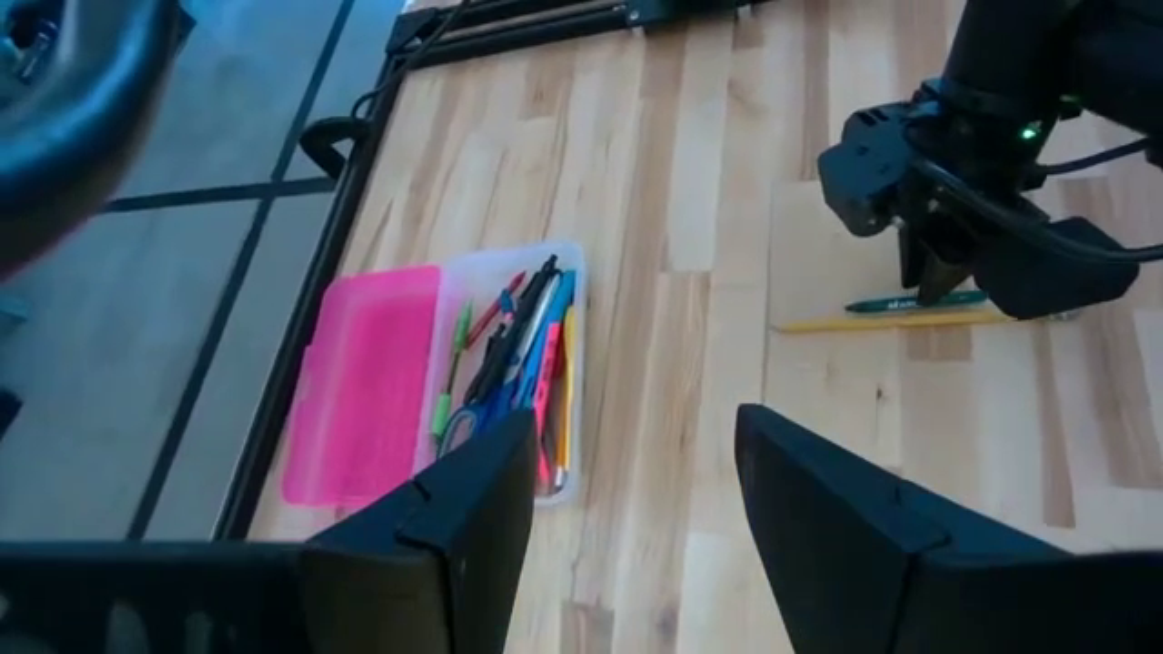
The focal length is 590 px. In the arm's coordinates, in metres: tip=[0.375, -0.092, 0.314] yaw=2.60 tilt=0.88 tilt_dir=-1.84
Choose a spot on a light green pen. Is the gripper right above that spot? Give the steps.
Light green pen: pixel (442, 411)
Spot straight below the gripper: (755, 583)
Offset right in the picture ~ -0.230 m
Offset up in the picture ~ 0.134 m
Picture right, in the arm's axes = (cos(yaw), sin(yaw)) = (cos(2.60), sin(2.60)) = (-0.857, 0.516)
Picture up, in the arm's axes = (-sin(yaw), cos(yaw)) = (-0.516, -0.857)
Move = offset right * picture right + offset up * picture up = -0.230 * (-0.857, 0.516) + 0.134 * (-0.516, -0.857) = (0.128, -0.234) m
Goal = tip + move = (0.375, -0.092) + (0.128, -0.234) = (0.503, -0.326) m
Distance to move = sqrt(0.128**2 + (-0.234)**2) = 0.267 m
Lined up (within 0.02 m)? 0.267 >= 0.02, so no
